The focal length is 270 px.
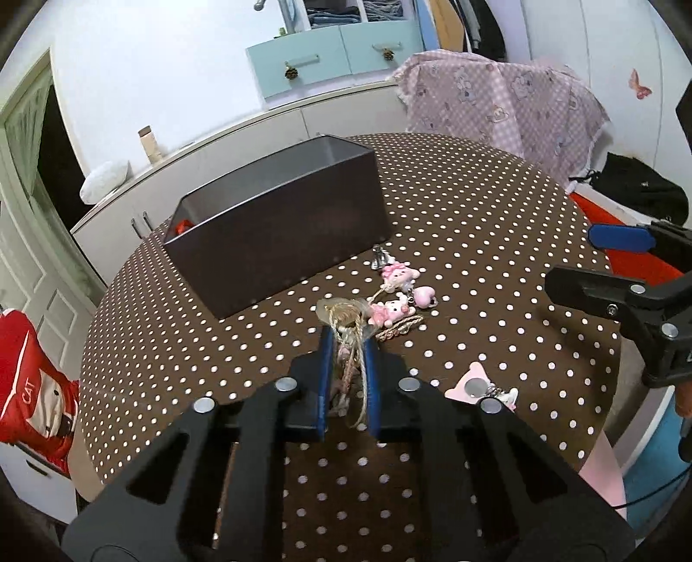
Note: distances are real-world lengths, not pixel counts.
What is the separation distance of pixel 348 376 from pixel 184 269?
11.1 centimetres

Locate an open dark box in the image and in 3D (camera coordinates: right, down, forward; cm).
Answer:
(277,228), at (-4.1, -2.2, 15.0)

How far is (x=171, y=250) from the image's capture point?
128 millimetres

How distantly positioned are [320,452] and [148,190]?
107.1cm

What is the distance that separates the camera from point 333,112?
34.05 inches

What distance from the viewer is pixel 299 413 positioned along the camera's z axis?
68 millimetres

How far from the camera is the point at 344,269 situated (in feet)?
0.586

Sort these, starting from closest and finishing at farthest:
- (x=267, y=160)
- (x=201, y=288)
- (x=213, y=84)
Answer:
(x=201, y=288), (x=267, y=160), (x=213, y=84)

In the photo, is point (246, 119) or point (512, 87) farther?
point (246, 119)

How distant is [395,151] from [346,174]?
0.216 meters

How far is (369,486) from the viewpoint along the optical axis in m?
0.079

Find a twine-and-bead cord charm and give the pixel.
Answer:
[343, 317]

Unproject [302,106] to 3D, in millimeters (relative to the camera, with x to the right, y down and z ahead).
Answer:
(-160, -573, 821)

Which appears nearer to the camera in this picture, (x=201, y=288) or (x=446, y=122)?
(x=201, y=288)

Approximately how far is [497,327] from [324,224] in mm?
116

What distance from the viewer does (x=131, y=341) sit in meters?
0.168

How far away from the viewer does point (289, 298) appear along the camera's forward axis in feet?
0.553

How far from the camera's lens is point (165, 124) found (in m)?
0.981

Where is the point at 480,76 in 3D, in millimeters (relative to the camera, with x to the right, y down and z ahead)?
(387, -556, 557)
